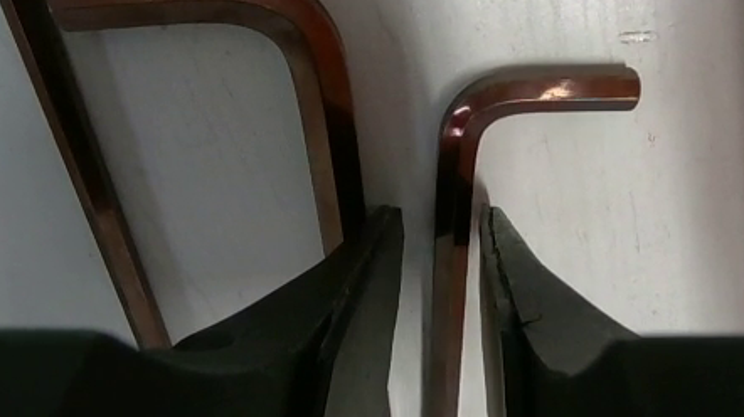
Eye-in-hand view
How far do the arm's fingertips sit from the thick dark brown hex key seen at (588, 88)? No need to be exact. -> 0.05m
